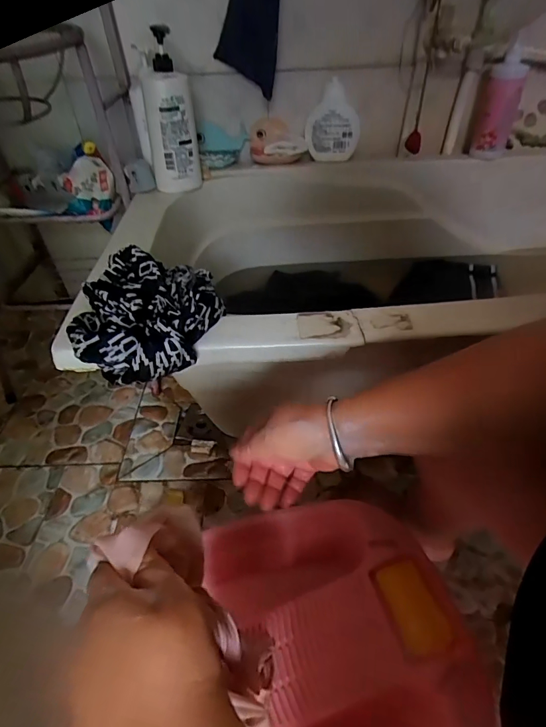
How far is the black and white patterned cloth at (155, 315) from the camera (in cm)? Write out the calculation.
Opposite edges: (183, 265), (111, 384)
Actual size ≈ 17.2 cm
Size in the image = √((183 − 111)² + (384 − 265)²) = 139 px
Focal length ≈ 420 px
Depth = focal length × actual size ÷ size in the image = 420 × 17.2 ÷ 139 = 52.0 cm
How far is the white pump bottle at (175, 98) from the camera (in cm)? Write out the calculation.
Opposite edges: (157, 23), (180, 193)
Actual size ≈ 34.7 cm
Size in the image = √((180 − 157)² + (193 − 23)²) = 172 px
Depth = focal length × actual size ÷ size in the image = 420 × 34.7 ÷ 172 = 84.7 cm
